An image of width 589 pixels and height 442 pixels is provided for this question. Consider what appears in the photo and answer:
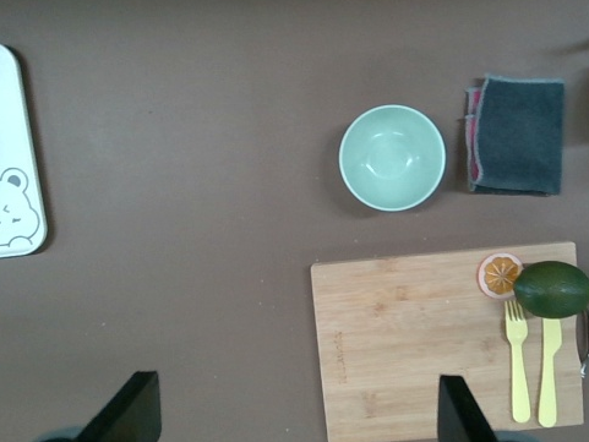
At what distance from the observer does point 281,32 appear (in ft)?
1.899

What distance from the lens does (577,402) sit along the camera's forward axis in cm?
57.0

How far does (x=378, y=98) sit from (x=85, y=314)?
46.8 cm

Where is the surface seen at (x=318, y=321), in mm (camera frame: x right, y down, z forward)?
(31, 125, 594)

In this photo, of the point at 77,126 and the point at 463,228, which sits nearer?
the point at 463,228

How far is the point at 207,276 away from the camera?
619mm

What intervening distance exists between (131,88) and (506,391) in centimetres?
60.5

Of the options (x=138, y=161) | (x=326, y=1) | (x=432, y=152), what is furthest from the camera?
(x=138, y=161)

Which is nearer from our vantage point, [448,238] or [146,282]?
[448,238]

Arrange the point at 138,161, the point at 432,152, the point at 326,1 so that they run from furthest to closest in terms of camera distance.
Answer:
the point at 138,161
the point at 326,1
the point at 432,152

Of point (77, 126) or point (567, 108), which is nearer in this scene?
point (567, 108)

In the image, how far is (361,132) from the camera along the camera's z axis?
0.551 meters

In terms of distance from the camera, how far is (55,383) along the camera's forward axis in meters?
0.655

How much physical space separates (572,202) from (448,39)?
0.831 feet

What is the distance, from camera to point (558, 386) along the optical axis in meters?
0.569

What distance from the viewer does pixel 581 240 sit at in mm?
562

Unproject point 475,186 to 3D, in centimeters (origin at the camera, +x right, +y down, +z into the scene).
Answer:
(21.7, -4.1, 55.1)

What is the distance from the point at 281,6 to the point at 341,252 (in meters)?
0.312

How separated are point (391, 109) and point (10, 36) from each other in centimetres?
48.3

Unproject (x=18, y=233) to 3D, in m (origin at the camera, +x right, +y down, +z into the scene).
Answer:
(-0.351, 0.016, 0.635)

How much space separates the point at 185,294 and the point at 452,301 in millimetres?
338

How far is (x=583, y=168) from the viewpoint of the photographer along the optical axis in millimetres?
554

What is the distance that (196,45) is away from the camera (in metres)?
0.591
